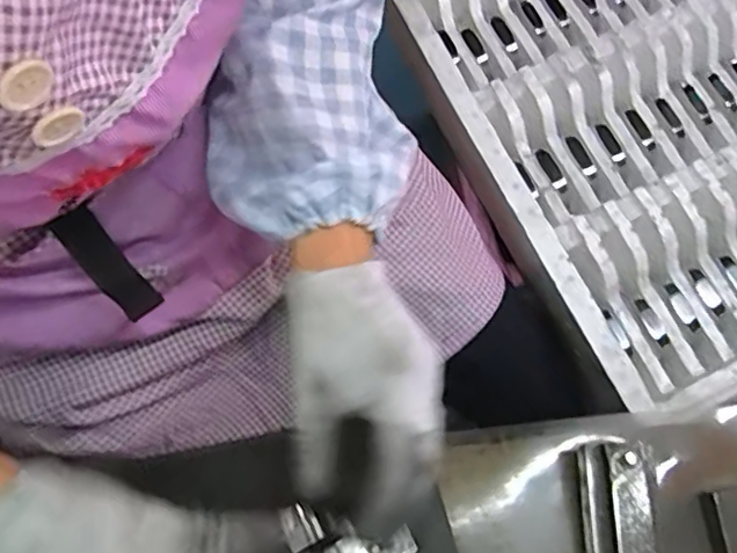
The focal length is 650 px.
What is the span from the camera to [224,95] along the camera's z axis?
1.304 ft

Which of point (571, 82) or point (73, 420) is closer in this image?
point (73, 420)

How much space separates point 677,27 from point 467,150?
0.903 ft

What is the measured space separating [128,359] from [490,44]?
48.4cm

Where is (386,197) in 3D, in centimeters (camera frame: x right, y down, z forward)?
(1.1, -4.4, 35.5)

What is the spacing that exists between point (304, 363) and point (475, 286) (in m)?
0.27

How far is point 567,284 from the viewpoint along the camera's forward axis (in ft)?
1.94

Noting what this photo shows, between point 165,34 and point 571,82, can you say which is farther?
point 571,82

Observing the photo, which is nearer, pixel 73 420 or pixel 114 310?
pixel 114 310

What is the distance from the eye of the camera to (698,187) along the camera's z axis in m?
0.62

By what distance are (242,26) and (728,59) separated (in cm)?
58.0

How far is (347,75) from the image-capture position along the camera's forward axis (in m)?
0.37

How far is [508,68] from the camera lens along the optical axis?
27.25 inches

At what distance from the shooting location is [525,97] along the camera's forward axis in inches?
25.65

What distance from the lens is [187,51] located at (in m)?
0.29

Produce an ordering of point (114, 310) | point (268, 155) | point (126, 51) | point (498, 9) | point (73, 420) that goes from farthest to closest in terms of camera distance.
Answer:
point (498, 9) → point (73, 420) → point (114, 310) → point (268, 155) → point (126, 51)

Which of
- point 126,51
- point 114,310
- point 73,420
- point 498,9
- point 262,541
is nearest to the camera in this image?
point 126,51

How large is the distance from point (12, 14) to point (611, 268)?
52.1 cm

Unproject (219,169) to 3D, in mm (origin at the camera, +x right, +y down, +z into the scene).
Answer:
(-86, -64, 387)

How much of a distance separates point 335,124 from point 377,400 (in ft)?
0.49

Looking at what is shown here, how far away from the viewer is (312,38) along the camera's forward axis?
358mm

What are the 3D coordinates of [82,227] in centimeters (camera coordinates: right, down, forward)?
(-16.4, -3.0, 39.1)

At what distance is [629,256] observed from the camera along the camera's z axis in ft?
1.98
